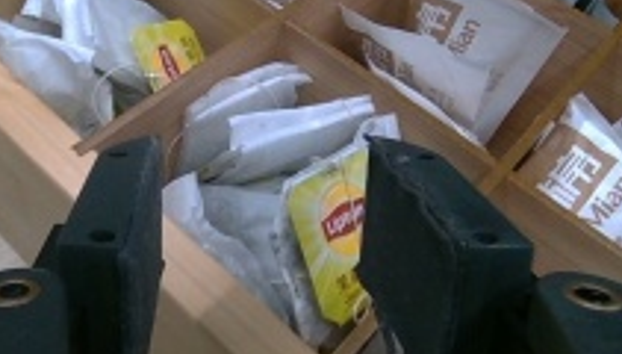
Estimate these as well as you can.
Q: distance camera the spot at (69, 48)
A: Roughly 5.9in from the viewpoint.
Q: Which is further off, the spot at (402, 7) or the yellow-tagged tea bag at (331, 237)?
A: Probably the spot at (402, 7).
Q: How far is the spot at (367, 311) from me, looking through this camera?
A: It's roughly 5.3in from the lens.
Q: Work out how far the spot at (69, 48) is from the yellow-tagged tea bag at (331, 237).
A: It's about 3.1in.
